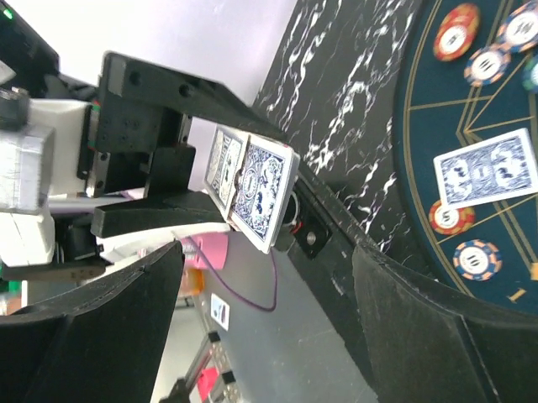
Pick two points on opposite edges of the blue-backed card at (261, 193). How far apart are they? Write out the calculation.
Real size ~ 6.5 cm
Opposite edges: (249, 238), (277, 142)
Size in the image = sqrt((277 - 249)**2 + (238 - 142)**2) = 100 px
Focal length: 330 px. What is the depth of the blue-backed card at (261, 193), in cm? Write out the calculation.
Depth = focal length * real size / size in the image = 330 * 6.5 / 100 = 21.4 cm
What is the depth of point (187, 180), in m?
0.281
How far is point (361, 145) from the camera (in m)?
0.478
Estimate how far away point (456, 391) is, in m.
0.069
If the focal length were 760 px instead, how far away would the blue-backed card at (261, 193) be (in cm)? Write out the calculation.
Depth = focal length * real size / size in the image = 760 * 6.5 / 100 = 49.4 cm
